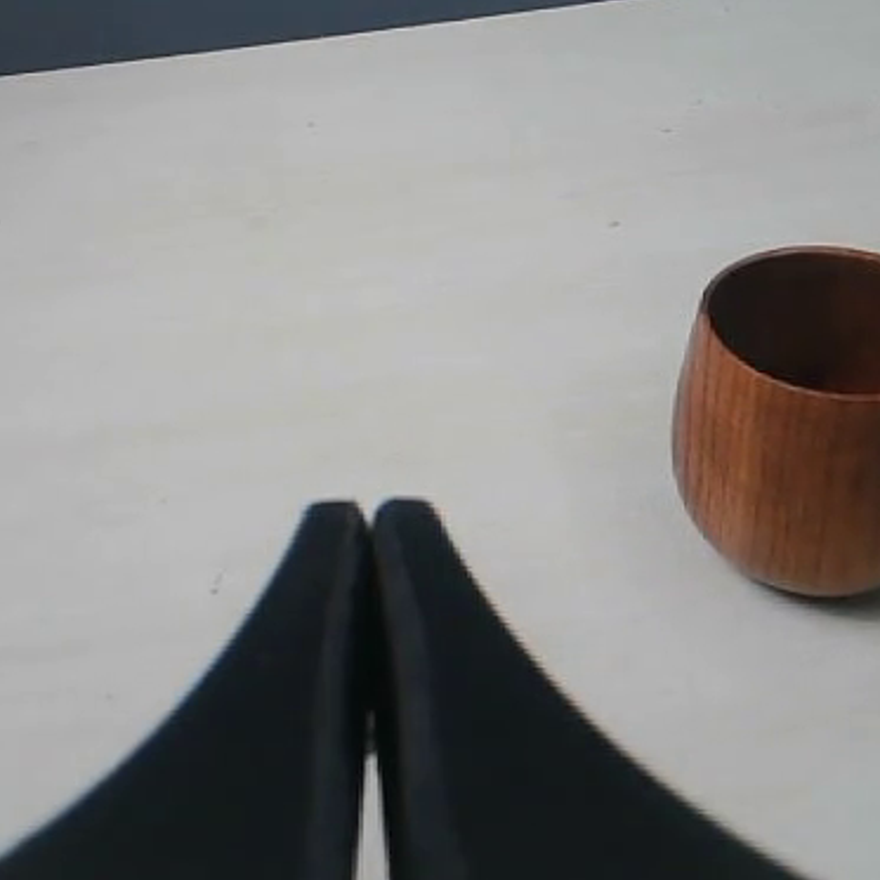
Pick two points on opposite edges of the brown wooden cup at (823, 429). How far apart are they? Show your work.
Actual size: about 9.5 cm
Opposite edges: (801, 591), (849, 250)
Size in the image = sqrt((849 - 801)^2 + (591 - 250)^2) = 344 px
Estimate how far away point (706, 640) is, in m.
0.32
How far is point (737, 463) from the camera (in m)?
0.30
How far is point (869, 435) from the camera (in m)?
0.28
